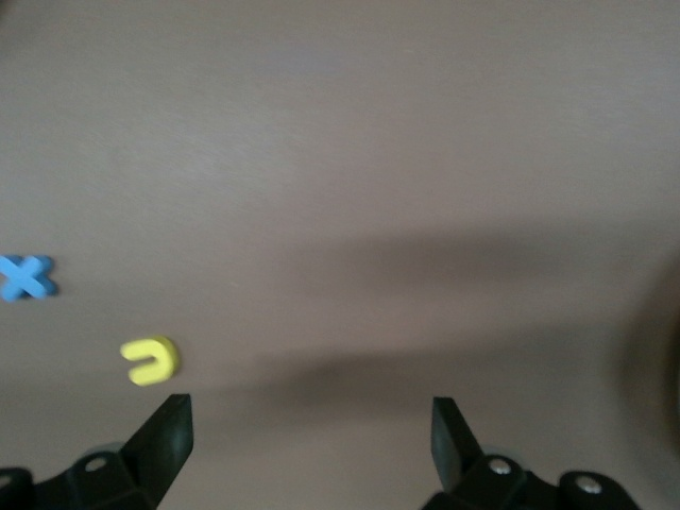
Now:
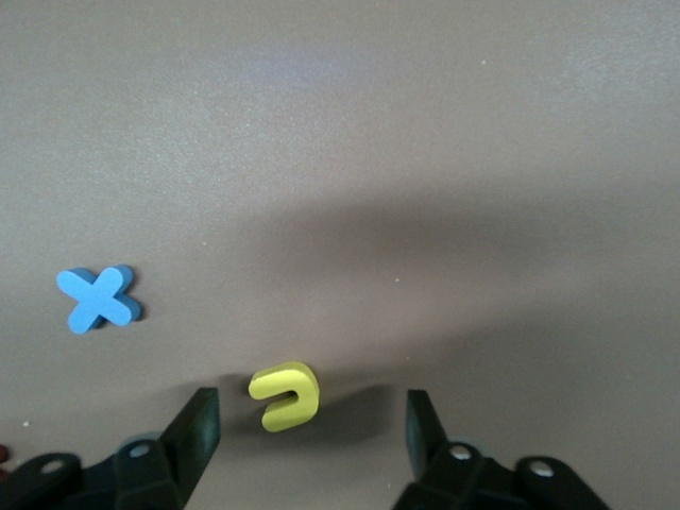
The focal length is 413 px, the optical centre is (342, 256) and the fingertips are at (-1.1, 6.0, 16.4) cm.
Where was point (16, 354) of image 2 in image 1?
out of view
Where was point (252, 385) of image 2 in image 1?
[124, 349]
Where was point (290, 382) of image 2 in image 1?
[151, 350]
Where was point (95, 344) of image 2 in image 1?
[18, 311]
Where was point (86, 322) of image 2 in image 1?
[14, 293]
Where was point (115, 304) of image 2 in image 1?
[35, 283]
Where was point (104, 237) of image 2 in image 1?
[34, 235]
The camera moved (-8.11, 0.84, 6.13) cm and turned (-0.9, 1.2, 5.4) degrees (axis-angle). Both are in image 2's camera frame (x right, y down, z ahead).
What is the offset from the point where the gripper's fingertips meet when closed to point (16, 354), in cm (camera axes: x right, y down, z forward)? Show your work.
In image 1: out of view, so can't triangulate
Estimated depth: about 16.1 cm
Right of the camera: about -12.9 cm
Down from the camera: about 3.9 cm
From the fingertips = (right, down, depth) - fingertips = (-12.9, 3.9, 16.1) - (-1.1, 6.0, 16.4) = (-11.8, -2.1, -0.3) cm
Is that point where the fingertips would close? no
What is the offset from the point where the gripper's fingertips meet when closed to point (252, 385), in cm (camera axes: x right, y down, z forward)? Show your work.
In image 1: (124, 349)
Lens distortion: small
With the camera's turn undone = (124, 349) rotated by (0.9, -1.2, -5.4) degrees = (123, 364)
Shift in x = 123 - 252 = -129 px
Pixels from centre = 123 - 342 = -219 px
Depth = (focal length * move right - pixels from centre * move ahead) / shift = (413 * (-8.11) - (-219) * 6.13) / (-129) = (-3349.43 - (-1342.47)) / (-129) = -2006.96 / (-129) = 15.6 cm
Right of the camera = (x - centre x) * depth / focal length = (252 - 342) * 15.6 / 413 = -3.4 cm
Down from the camera = (y - centre y) * depth / focal length = (385 - 256) * 15.6 / 413 = 4.9 cm
From the fingertips = (right, down, depth) - fingertips = (-3.4, 4.9, 15.6) - (-1.1, 6.0, 16.4) = (-2.3, -1.1, -0.8) cm
Is that point where the fingertips would close? maybe
